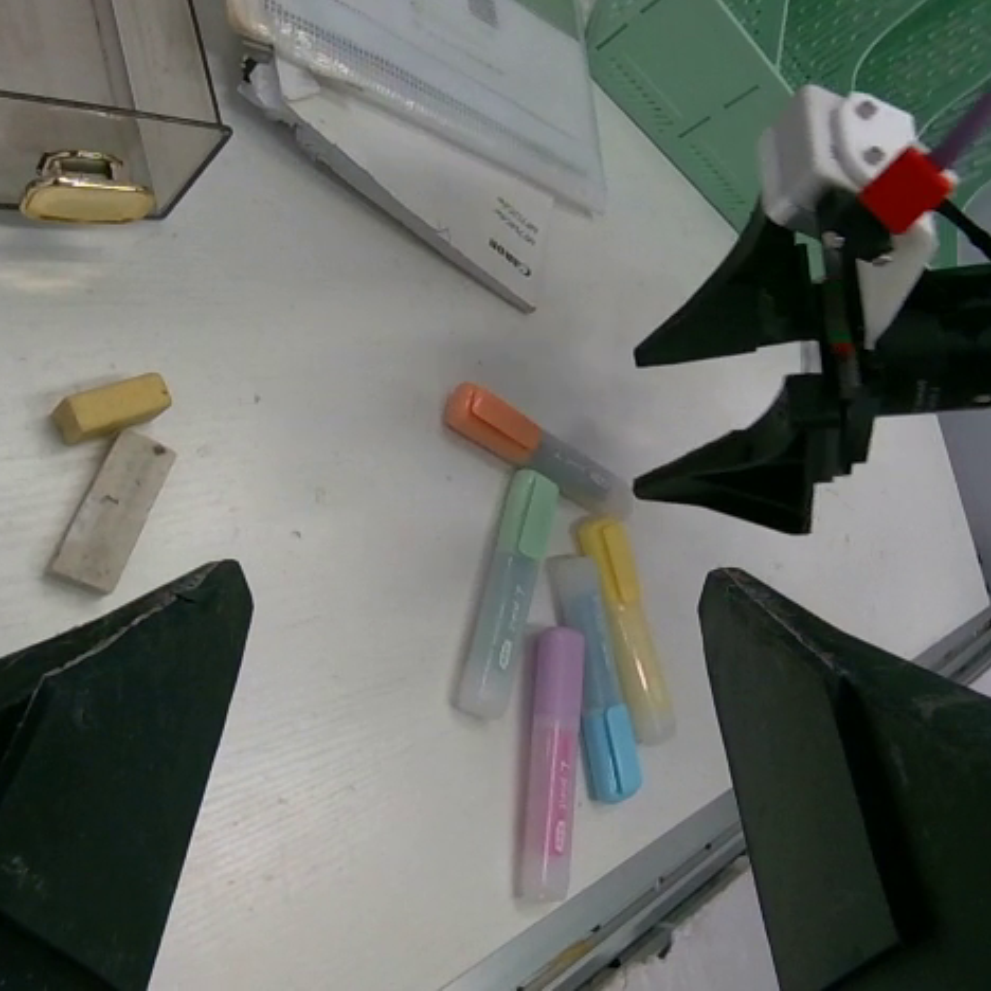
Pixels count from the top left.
Query: When pixel columns are numbered from the right, which object has the smaller column index, the purple highlighter located at (557, 761) or the beige eraser located at (117, 511)?
A) the purple highlighter B) the beige eraser
Result: A)
Query: If the image centre were the origin and the x-axis pointed left, would the yellow eraser located at (111, 409)'s x value be negative or positive?
A) negative B) positive
Result: B)
Query: Which side of the purple highlighter located at (557, 761) is the yellow eraser located at (111, 409) not on, right or left?
A) right B) left
Result: A)
Query: If something were placed exactly halfway between the green highlighter located at (507, 589) and the beige eraser located at (117, 511), would it appear to the left of the green highlighter located at (507, 589)?
A) yes B) no
Result: A)
